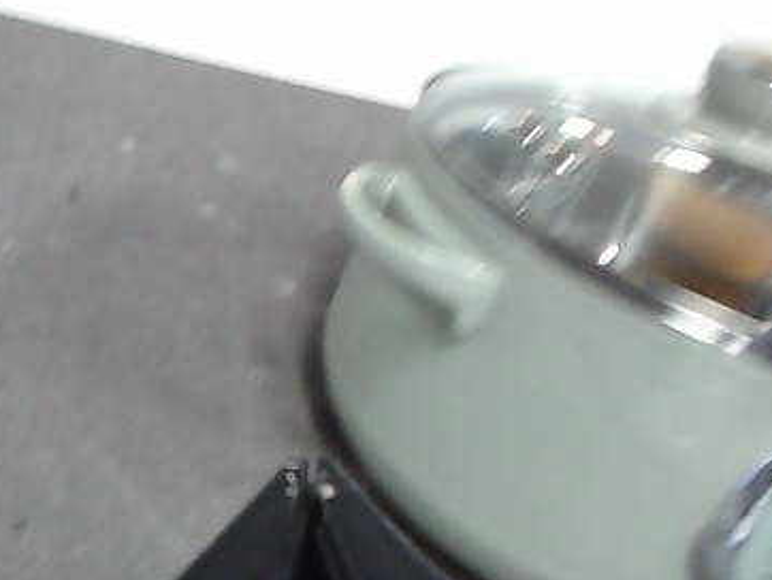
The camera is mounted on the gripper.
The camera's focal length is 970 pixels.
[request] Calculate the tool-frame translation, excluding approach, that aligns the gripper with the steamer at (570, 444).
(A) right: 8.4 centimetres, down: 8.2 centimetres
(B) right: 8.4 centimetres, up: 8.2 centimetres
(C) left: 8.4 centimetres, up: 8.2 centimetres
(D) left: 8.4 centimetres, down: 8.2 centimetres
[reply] A
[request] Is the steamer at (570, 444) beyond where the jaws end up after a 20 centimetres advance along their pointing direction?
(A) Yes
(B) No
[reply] B
